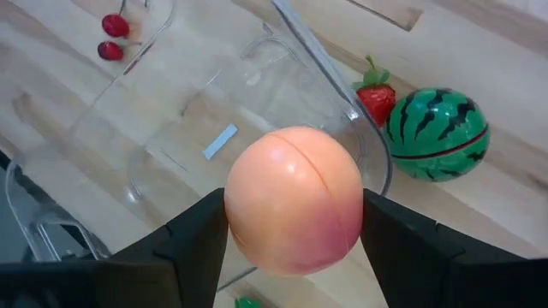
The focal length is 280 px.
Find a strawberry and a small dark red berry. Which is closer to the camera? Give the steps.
Strawberry: at (375, 92), depth ≈ 20.2 cm
Small dark red berry: at (109, 50), depth ≈ 29.0 cm
Compare the depths: 20.2 < 29.0
Closer to the camera: strawberry
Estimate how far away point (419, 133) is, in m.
0.17
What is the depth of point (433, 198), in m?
0.22
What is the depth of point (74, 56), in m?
0.33
